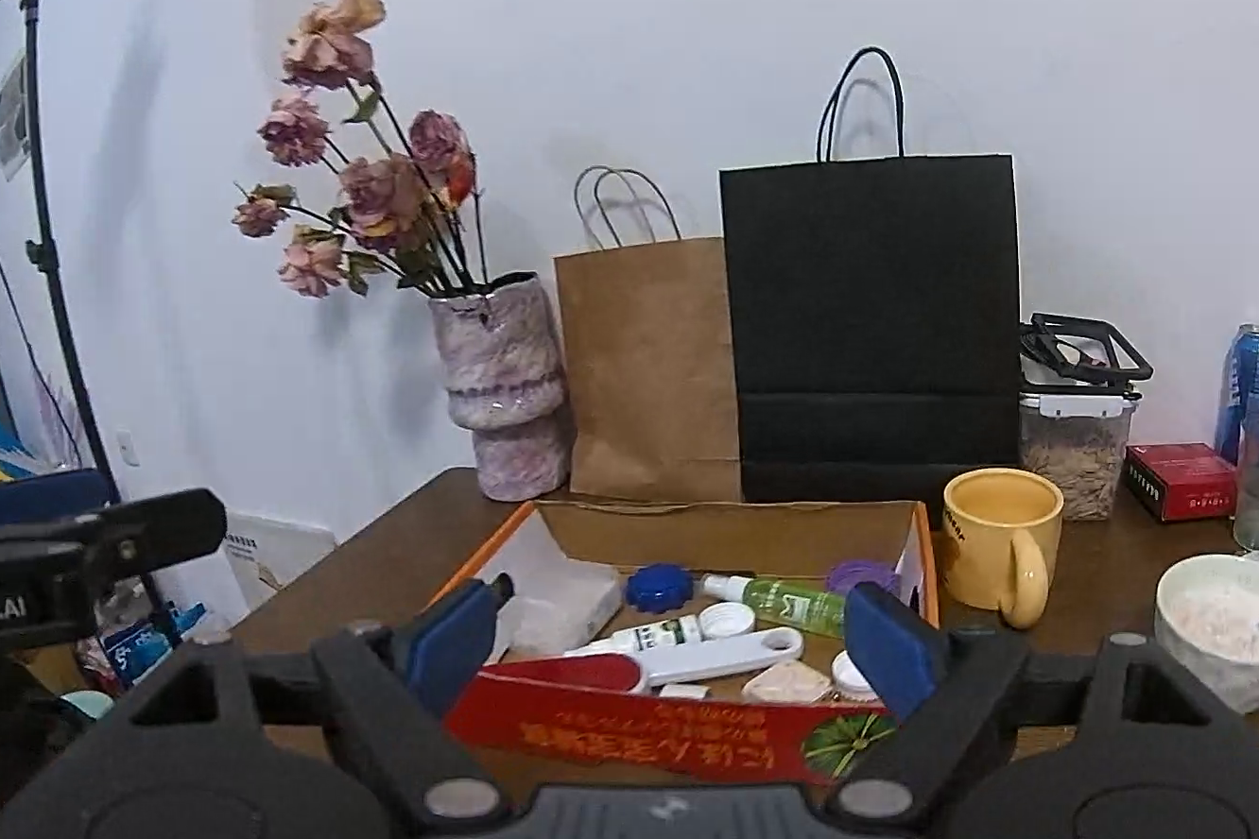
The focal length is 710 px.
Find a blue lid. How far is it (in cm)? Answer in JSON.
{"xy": [659, 587], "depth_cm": 55.0}
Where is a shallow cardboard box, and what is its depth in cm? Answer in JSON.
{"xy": [662, 728], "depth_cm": 36.3}
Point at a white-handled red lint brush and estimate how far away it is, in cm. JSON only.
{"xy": [671, 667], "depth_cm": 44.7}
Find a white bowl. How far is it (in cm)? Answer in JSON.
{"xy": [1233, 629], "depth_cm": 33.2}
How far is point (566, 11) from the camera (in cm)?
66.1
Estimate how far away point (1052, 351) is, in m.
0.530
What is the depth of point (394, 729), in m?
0.065
